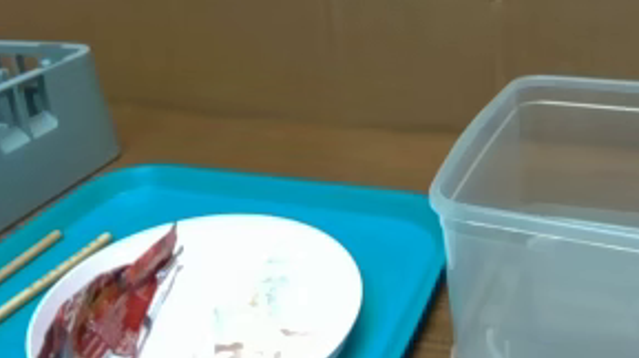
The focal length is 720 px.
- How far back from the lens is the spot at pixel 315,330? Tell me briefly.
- Looks like 39.8 cm.
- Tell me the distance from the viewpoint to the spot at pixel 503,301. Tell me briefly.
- The depth is 32.2 cm.
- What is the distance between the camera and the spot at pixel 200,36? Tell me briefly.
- I'd estimate 72.3 cm.
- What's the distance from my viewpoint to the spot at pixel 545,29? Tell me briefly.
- Around 57.8 cm.
